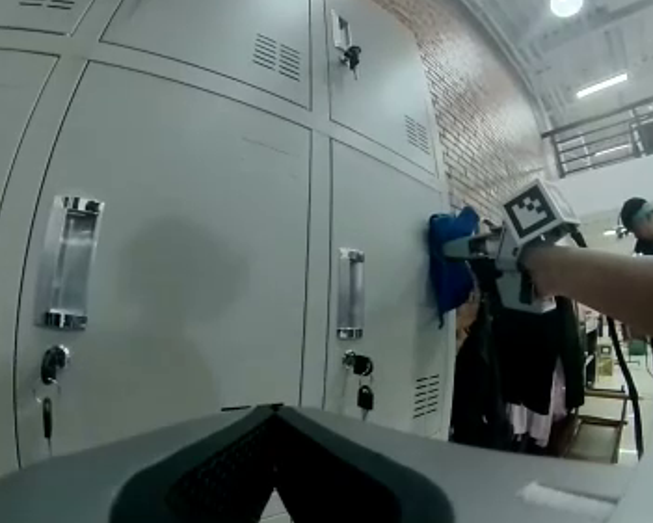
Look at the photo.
Verify: point [471, 66] has smaller depth from the camera than point [218, 95].
no
Locate any cloth with one point.
[451, 270]
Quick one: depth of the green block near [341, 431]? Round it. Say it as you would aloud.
green block not visible
